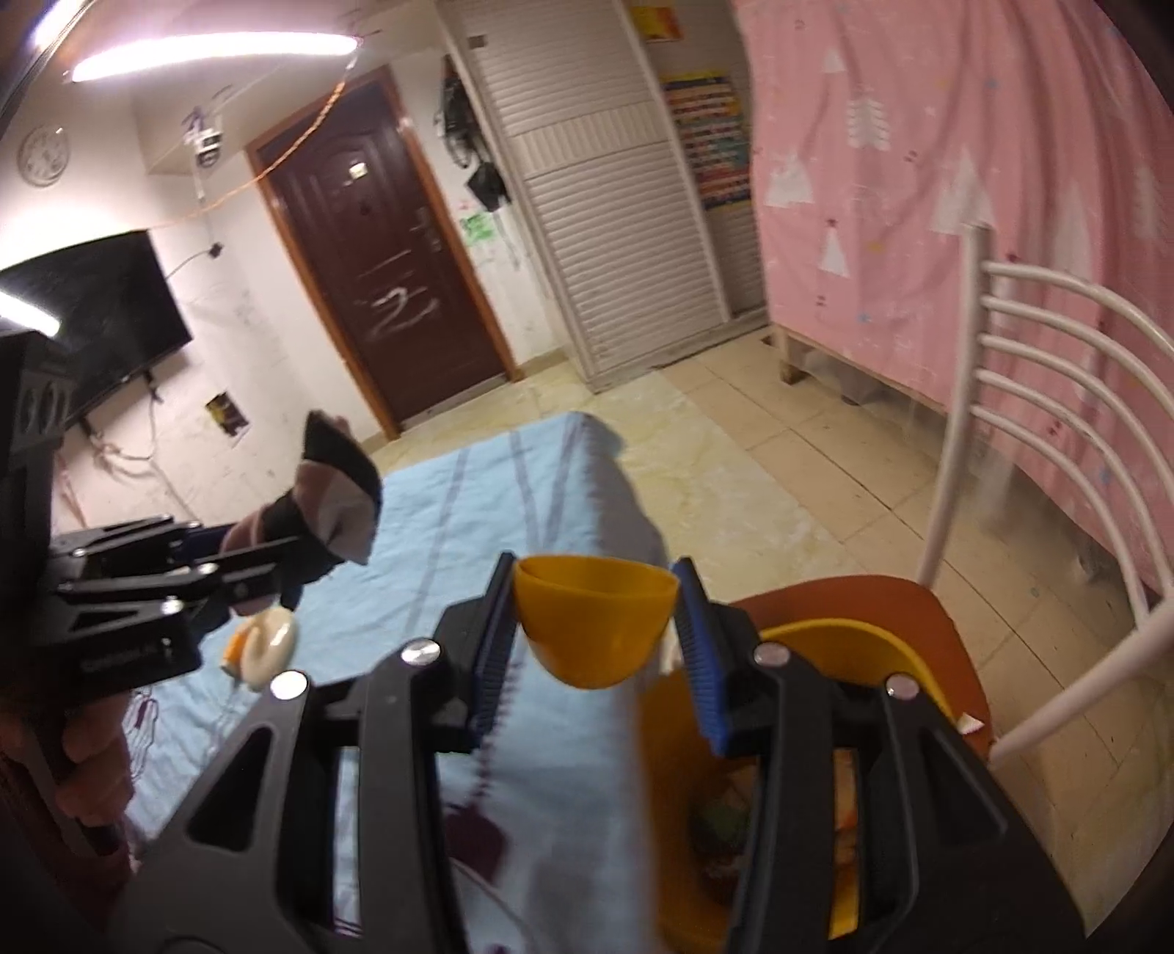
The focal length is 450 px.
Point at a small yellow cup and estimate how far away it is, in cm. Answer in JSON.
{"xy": [593, 617], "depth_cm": 9.9}
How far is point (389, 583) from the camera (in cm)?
28.3
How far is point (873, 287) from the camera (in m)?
1.002
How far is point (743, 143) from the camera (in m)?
1.673
